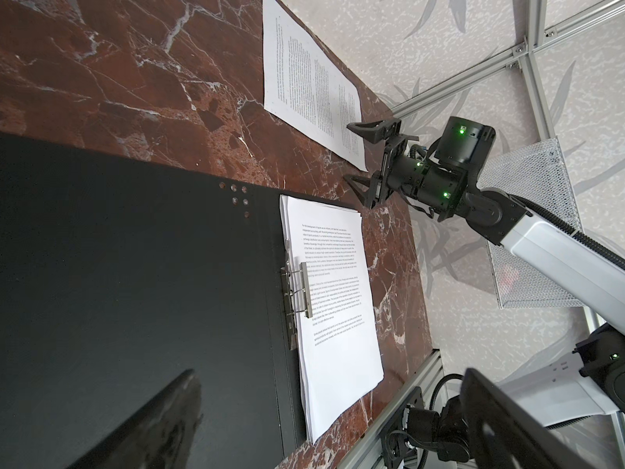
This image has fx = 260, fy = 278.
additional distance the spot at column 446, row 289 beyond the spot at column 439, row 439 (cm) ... 31
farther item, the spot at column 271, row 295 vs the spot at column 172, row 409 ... spot at column 271, row 295
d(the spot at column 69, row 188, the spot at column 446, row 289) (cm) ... 83
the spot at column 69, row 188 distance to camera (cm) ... 21
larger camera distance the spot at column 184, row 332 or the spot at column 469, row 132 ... spot at column 469, row 132
